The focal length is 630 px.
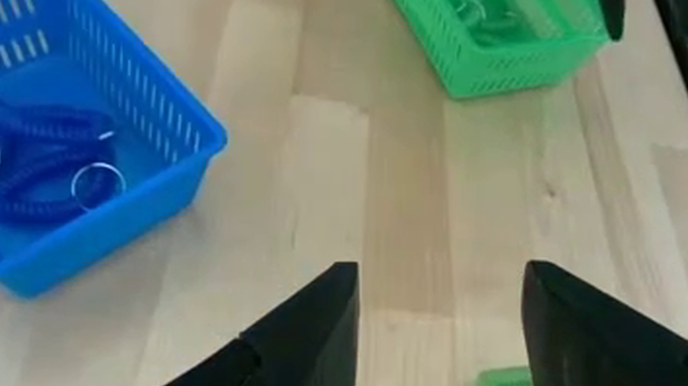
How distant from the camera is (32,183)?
31.8 cm

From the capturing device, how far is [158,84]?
0.310 m

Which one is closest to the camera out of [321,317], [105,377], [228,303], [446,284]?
[321,317]

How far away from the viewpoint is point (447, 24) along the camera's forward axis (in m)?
0.382

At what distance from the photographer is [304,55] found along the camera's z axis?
1.353ft

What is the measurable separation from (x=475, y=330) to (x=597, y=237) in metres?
0.106

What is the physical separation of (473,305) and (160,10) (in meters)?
0.272

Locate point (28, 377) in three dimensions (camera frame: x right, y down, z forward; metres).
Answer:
(-0.135, 0.079, 0.275)

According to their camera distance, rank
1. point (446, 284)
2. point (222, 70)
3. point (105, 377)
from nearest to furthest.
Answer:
point (105, 377) → point (446, 284) → point (222, 70)

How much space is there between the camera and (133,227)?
30.0 centimetres

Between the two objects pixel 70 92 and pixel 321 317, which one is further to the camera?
pixel 70 92

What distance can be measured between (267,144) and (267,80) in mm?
51

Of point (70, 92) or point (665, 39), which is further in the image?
point (665, 39)

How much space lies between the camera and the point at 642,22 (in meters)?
0.505

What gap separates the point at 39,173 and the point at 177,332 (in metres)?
0.108

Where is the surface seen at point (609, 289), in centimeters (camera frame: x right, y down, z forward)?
(15.0, 5.5, 34.9)

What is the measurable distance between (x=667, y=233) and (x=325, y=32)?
25.6cm

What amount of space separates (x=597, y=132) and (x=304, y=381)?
397 mm

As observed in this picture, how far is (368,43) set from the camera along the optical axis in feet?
1.408

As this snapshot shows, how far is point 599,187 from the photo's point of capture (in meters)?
0.392

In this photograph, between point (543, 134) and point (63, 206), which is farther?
point (543, 134)

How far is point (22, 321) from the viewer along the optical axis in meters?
0.287

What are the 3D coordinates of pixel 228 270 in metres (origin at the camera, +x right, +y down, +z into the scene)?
(-0.057, 0.039, 0.318)
